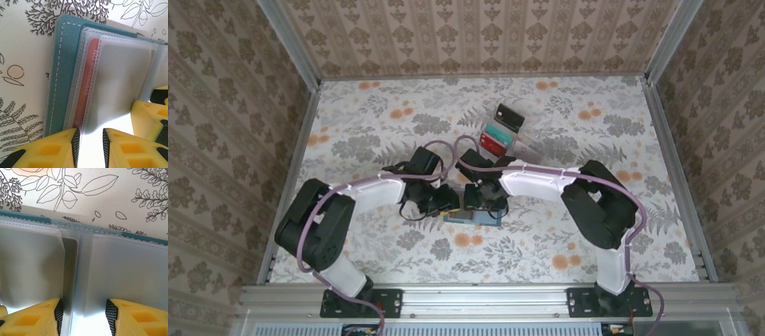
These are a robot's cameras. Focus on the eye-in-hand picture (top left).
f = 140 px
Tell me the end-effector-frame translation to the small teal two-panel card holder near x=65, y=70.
Left by 1.4cm, up by 4.7cm, back by 0.2cm
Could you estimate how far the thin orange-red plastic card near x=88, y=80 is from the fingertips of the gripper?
About 3.9cm
